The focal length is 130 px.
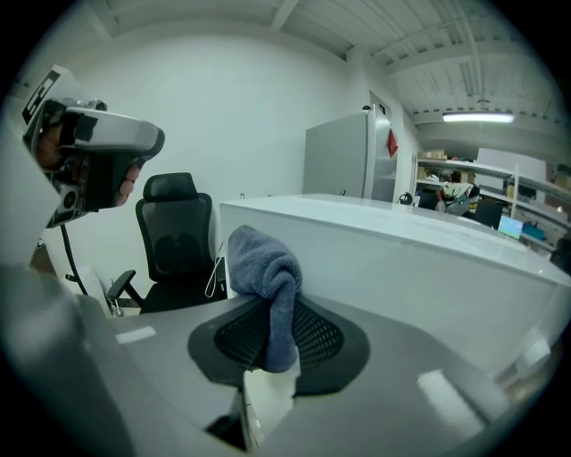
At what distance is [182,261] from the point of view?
777 mm

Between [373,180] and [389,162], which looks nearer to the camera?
[373,180]

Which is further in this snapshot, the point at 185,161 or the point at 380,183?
the point at 185,161

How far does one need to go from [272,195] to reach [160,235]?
86.1cm

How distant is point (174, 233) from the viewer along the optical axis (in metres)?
0.735

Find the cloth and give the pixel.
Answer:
(268, 269)

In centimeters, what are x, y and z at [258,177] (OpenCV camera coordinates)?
(-20.2, -38.1, 98.4)

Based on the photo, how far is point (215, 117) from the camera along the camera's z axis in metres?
0.727

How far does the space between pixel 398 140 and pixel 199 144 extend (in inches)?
87.16

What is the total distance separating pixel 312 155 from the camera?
0.917 m

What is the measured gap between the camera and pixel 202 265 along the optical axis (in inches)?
33.28

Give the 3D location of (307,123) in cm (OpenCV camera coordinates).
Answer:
(19.6, -90.2, 99.8)

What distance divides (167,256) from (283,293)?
1.022 m

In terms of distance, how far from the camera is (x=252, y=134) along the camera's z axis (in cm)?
86.7

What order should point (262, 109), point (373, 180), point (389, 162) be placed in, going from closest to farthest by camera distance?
1. point (373, 180)
2. point (389, 162)
3. point (262, 109)

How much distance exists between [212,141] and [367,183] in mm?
1012

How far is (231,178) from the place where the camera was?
2.987 ft

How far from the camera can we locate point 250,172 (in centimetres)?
95.1
